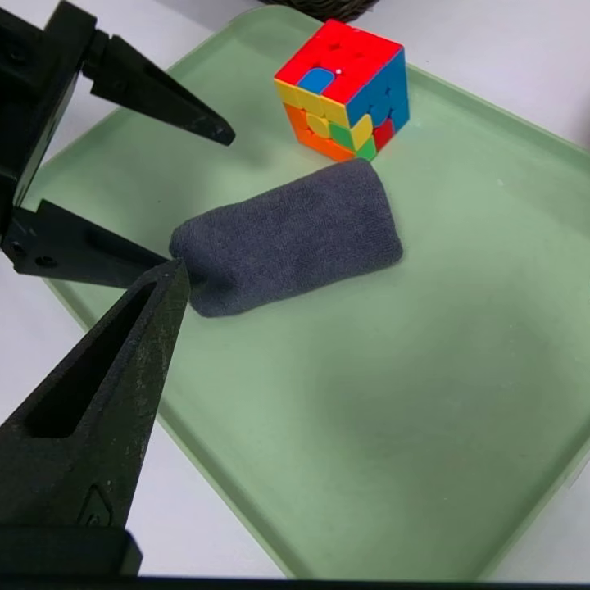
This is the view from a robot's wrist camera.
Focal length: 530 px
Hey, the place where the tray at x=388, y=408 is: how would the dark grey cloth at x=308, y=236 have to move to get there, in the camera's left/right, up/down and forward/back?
2 inches to the right, 3 inches down, 0 inches back

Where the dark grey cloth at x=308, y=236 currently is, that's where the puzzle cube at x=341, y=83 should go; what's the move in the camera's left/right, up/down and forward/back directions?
1 inch to the left, 3 inches down, 1 inch back

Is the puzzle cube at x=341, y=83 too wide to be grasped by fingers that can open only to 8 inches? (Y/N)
N

